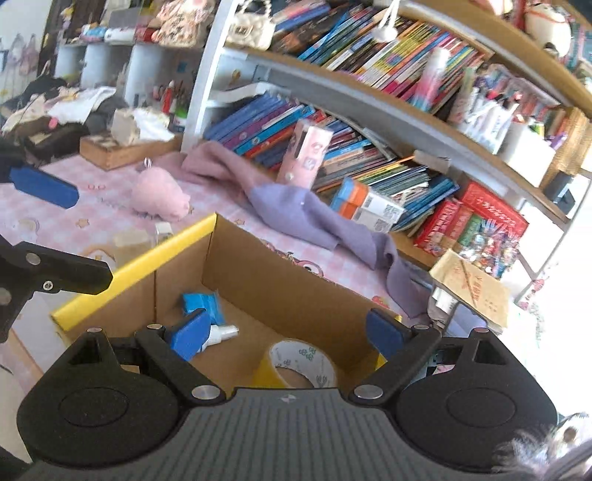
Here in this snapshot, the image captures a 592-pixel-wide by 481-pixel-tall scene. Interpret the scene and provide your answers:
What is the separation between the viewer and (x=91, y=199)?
42.6cm

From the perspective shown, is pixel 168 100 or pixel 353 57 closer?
pixel 353 57

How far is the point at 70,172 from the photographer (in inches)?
18.39

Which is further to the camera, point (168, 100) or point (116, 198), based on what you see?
point (168, 100)

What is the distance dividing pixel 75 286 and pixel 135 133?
0.565m

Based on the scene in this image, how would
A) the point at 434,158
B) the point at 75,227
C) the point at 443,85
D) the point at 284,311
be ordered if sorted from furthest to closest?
the point at 434,158 > the point at 443,85 > the point at 75,227 > the point at 284,311

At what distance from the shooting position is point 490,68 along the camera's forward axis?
0.389m

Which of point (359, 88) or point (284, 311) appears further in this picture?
point (359, 88)

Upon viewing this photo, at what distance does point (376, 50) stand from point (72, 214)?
695 mm

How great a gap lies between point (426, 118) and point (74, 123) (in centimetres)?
92.6

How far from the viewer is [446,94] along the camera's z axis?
45.9cm

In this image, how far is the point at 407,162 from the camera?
1.895 feet

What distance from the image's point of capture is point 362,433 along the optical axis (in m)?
0.042

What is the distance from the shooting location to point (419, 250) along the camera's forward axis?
61.3 cm

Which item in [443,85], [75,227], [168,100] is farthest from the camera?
[168,100]

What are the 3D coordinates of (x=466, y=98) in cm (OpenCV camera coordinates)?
(35.0, -28.9, 39.6)

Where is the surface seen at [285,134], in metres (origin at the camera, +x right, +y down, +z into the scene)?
(-0.004, -0.268, 0.627)

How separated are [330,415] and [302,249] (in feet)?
1.571

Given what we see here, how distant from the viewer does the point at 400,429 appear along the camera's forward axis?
0.042 m

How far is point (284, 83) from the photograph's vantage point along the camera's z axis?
737mm

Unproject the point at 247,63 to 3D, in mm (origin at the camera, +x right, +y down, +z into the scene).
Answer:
(-120, -560, 708)

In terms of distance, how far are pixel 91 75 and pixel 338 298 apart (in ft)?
4.482

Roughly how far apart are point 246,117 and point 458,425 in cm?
74.0
